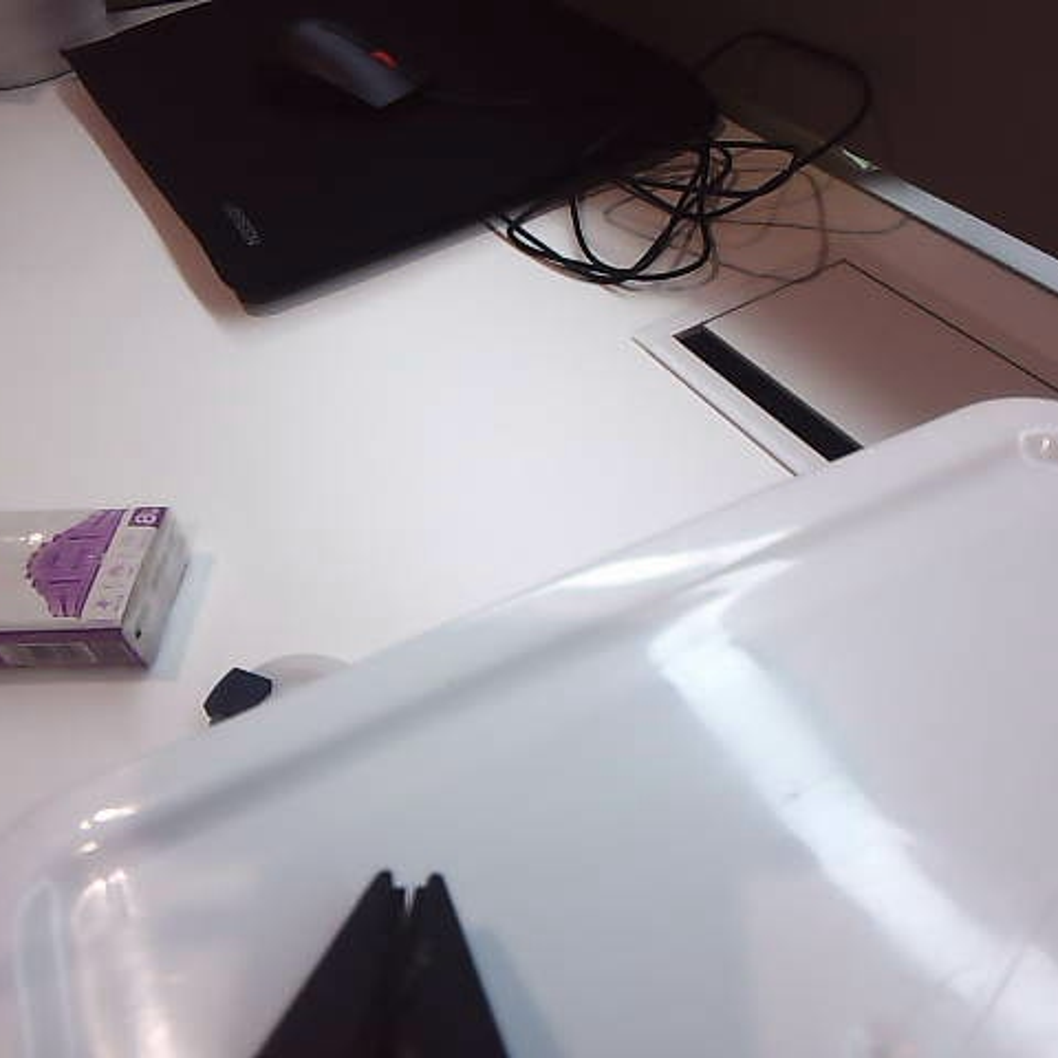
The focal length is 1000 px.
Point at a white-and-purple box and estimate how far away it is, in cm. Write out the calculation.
Pixel: (31, 589)
Edge pixels: (43, 512), (46, 666)
Span in pixels = √((46 − 43)² + (666 − 512)²) = 154 px
Real span ≈ 5.5 cm
Distance from the camera = focal length × real span ÷ span in pixels = 1000 × 5.5 ÷ 154 = 35.7 cm
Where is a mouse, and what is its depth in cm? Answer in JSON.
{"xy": [320, 49], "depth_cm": 56.8}
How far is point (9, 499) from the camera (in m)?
0.406
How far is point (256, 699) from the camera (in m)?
0.307
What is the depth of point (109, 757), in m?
0.317
